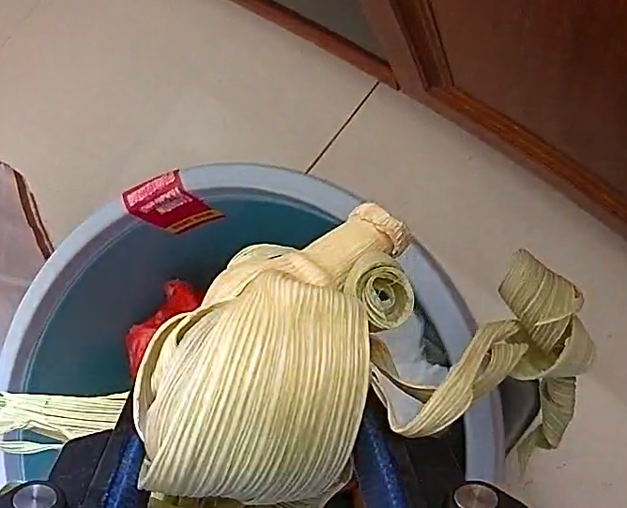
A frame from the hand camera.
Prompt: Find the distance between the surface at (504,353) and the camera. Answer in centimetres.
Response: Approximately 11 centimetres.

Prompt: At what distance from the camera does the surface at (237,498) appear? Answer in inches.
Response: Approximately 4 inches.

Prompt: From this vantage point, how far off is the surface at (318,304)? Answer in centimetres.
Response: Approximately 9 centimetres.

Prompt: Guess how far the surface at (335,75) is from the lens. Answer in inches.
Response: Approximately 29 inches.

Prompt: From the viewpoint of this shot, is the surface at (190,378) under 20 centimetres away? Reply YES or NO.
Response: YES.

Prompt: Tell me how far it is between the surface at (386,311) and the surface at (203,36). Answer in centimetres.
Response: Approximately 81 centimetres.

